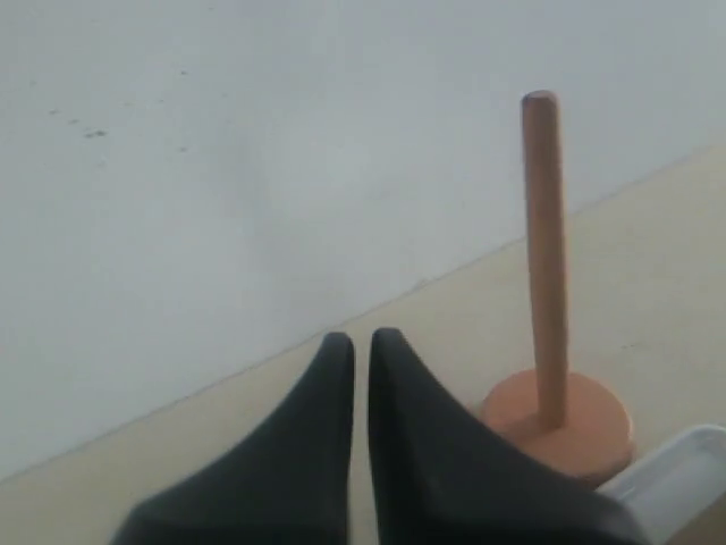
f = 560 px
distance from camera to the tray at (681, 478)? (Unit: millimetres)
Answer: 452 mm
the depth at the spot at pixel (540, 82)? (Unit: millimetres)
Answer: 684 mm
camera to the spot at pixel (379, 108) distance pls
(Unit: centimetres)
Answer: 60.1 cm
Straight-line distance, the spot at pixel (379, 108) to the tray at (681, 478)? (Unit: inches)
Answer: 17.2 in
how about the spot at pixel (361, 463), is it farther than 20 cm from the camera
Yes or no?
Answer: yes
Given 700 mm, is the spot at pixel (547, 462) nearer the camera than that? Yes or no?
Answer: yes
